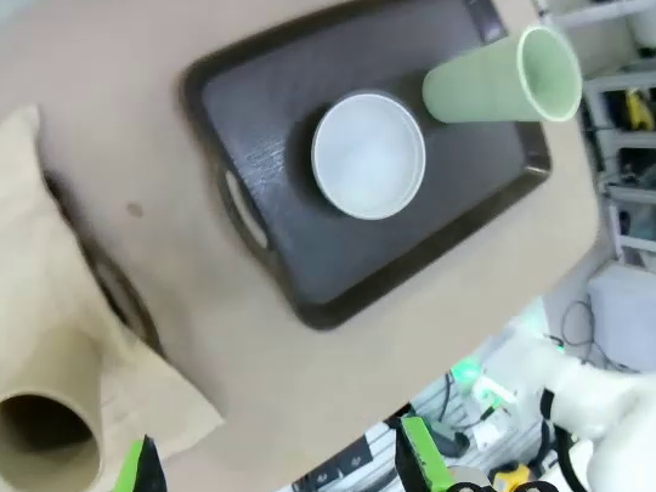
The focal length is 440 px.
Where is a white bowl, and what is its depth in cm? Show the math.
Location: (368, 156)
Edges: (368, 92), (368, 219)
Span in pixels = 219 − 92 = 127 px
Physical span ≈ 11.7 cm
Depth = focal length × physical span / span in pixels = 440 × 11.7 / 127 = 40.5 cm
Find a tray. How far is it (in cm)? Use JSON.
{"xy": [255, 97], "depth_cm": 38.9}
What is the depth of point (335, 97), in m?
0.415
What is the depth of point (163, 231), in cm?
38.9
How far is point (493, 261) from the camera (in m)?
0.541
